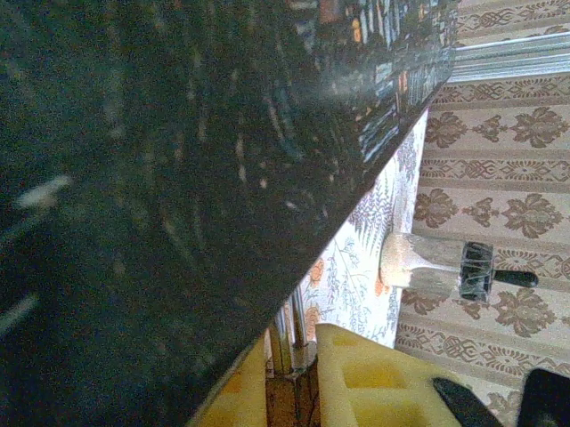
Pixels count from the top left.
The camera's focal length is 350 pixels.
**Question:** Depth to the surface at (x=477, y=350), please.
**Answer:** Roughly 19.6 in.

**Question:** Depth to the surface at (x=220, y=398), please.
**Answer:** Roughly 2.3 in.

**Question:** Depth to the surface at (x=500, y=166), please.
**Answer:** Roughly 21.5 in.

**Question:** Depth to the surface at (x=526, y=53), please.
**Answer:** Roughly 21.4 in.

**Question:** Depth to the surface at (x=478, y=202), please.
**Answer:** Roughly 21.6 in.

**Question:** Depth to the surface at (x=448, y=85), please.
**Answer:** Roughly 24.4 in.

